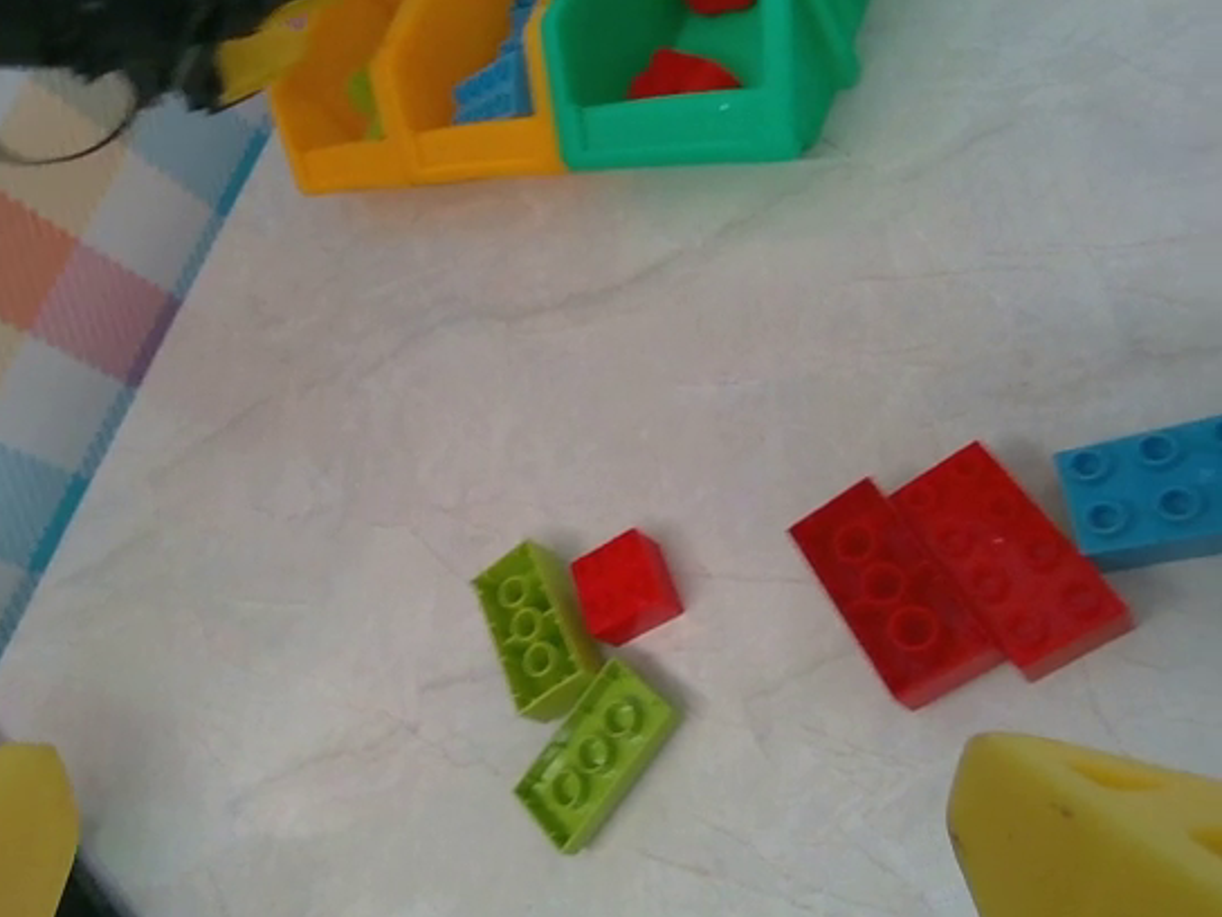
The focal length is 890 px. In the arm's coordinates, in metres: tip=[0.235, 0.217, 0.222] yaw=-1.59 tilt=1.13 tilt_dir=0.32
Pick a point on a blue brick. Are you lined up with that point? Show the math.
Blue brick: pixel (1142, 493)
Where the gripper would land, going straight down: (964, 915)
Offset right in the picture ≈ 0.075 m
Offset up in the picture ≈ 0.095 m
Picture right, in the arm's axes = (cos(yaw), sin(yaw)) = (cos(-1.59), sin(-1.59)) = (-0.019, -1.000)
Picture up, in the arm's axes = (-sin(yaw), cos(yaw)) = (1.000, -0.019)
Move = offset right × picture right + offset up × picture up = 0.075 × (-0.019, -1.000) + 0.095 × (1.000, -0.019) = (0.094, -0.077) m
Target = tip + move = (0.235, 0.217) + (0.094, -0.077) = (0.329, 0.140) m
Length of the move = √(0.094² + (-0.077)²) = 0.122 m
Lined up (within 0.02 m)? 0.122 ≥ 0.02, so no
